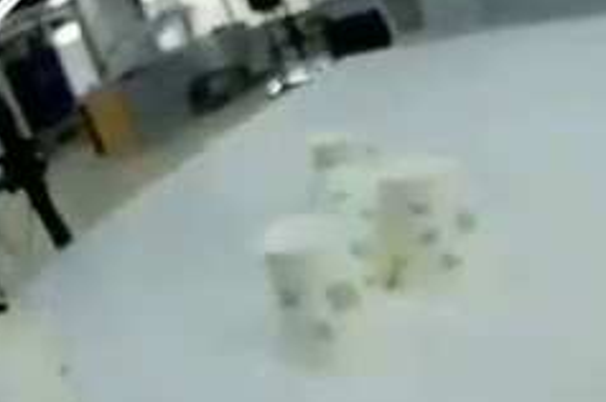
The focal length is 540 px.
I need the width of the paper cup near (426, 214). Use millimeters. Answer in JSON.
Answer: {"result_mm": 63}
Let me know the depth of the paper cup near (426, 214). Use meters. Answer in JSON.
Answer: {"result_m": 0.320}
